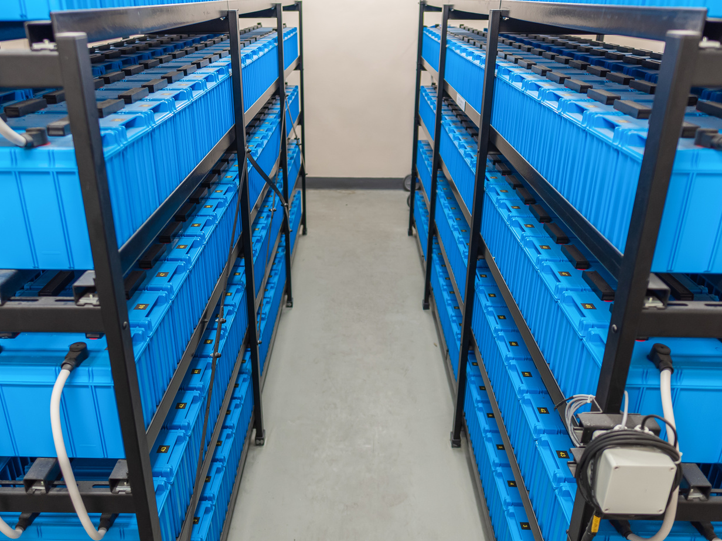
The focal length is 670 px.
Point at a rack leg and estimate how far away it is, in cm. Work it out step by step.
Pixel: (245, 226)
Edges: (232, 13), (260, 444)
Span in the image = √((260 − 232)² + (444 − 13)²) = 432 px
Actual span ≈ 159.9 cm
Distance = focal length × actual span ÷ span in the image = 670 × 159.9 ÷ 432 = 248.0 cm
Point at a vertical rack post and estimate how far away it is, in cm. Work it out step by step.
Pixel: (474, 218)
Edges: (456, 447), (493, 10)
Span in the image = √((493 − 456)² + (447 − 10)²) = 439 px
Actual span ≈ 158.1 cm
Distance = focal length × actual span ÷ span in the image = 670 × 158.1 ÷ 439 = 241.3 cm
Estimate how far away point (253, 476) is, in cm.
259.1
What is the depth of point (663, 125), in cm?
112.9
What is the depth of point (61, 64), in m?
1.138
